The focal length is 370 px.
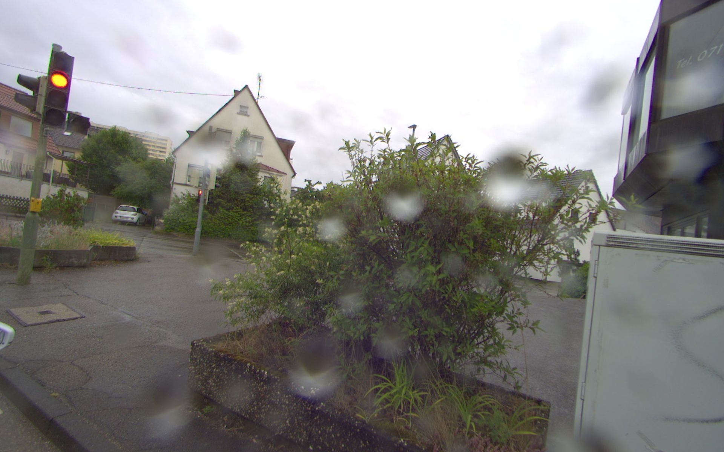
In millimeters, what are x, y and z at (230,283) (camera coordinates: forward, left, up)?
(7616, 2716, -939)

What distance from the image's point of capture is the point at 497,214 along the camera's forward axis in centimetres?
254

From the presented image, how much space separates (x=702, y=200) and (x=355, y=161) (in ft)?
32.6

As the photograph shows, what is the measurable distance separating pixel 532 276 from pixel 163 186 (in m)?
32.1

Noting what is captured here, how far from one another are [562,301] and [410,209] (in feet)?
3.60

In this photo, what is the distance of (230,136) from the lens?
27.3m

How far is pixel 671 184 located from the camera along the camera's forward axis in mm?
8340

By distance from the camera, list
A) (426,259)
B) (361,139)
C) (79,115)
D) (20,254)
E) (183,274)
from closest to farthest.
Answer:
(426,259) → (361,139) → (79,115) → (20,254) → (183,274)

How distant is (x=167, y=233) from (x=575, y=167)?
82.6ft

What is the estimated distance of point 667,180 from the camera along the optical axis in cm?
828

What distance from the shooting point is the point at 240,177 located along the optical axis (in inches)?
980

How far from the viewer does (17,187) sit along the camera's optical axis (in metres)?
24.4

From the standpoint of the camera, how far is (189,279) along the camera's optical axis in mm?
7539

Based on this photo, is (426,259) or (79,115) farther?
(79,115)

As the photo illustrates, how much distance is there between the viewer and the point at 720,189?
796 cm

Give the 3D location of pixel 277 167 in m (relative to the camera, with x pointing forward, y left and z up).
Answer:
(28.23, 6.55, 5.06)

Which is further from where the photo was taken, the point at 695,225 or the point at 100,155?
the point at 100,155

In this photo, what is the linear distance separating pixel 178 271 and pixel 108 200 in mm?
36974

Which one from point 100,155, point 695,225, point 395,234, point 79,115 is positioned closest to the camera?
point 395,234

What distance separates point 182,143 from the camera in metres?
26.1

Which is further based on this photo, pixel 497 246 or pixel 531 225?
pixel 531 225

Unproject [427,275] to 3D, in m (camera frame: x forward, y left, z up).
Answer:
(2.06, -0.35, -0.21)

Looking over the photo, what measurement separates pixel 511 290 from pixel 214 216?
2429 centimetres
